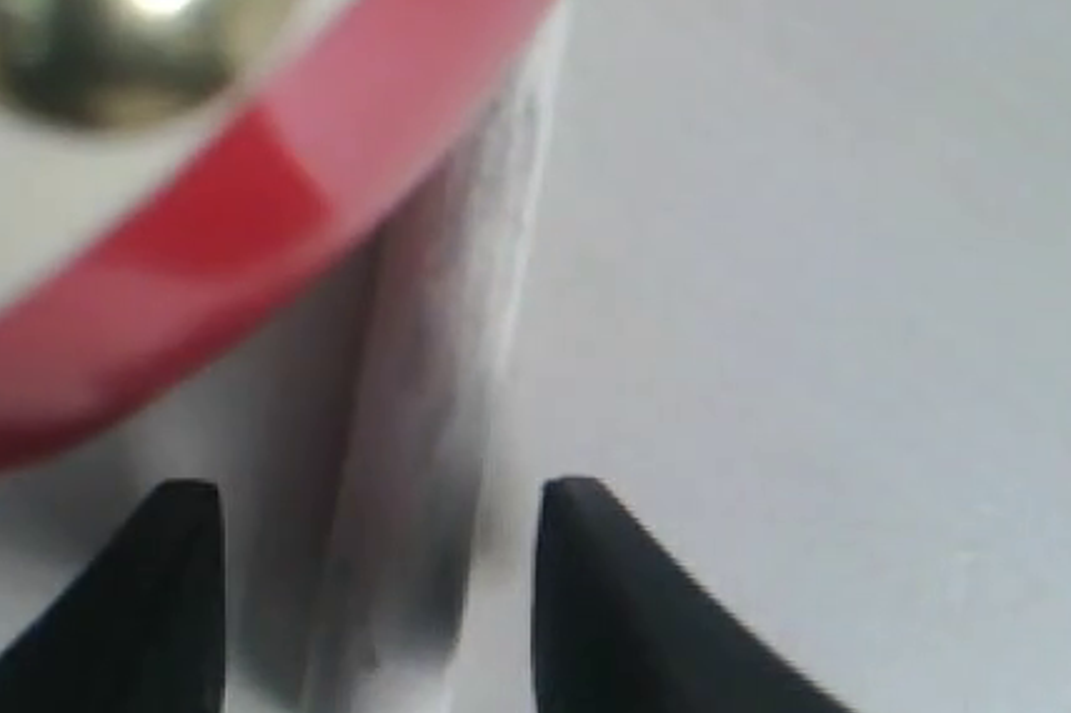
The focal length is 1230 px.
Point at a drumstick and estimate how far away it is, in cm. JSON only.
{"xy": [379, 691], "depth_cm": 12.3}
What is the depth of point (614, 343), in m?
0.13
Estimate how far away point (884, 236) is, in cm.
13.4
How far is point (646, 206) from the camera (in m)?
0.13
